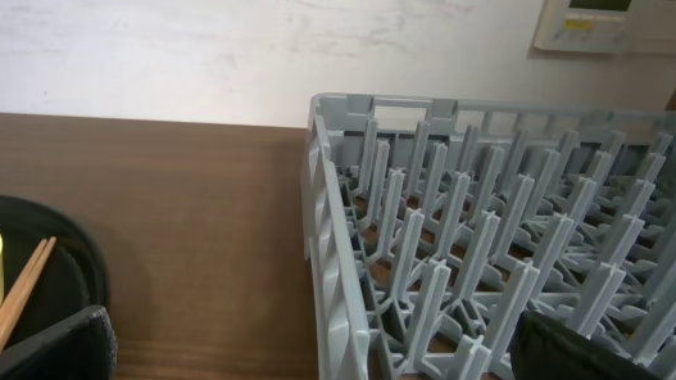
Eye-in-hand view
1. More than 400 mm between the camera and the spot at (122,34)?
Yes.
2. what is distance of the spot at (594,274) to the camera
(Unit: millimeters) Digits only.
266
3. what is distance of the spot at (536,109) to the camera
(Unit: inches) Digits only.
18.0
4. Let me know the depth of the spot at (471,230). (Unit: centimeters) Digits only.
40.7
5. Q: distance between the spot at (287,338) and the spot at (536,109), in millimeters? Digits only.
351
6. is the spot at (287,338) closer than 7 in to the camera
No.
